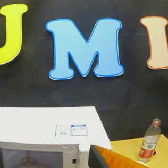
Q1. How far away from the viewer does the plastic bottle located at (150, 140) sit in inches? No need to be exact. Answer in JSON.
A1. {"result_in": 24}

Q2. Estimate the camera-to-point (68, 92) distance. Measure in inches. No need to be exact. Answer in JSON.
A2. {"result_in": 31}

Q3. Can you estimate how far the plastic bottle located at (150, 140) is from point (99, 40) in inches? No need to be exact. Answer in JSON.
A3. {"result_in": 21}

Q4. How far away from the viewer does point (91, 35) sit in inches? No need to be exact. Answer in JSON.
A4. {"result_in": 30}

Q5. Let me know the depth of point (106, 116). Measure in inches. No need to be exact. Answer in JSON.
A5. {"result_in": 33}

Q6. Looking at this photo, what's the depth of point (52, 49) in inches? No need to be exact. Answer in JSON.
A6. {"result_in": 29}

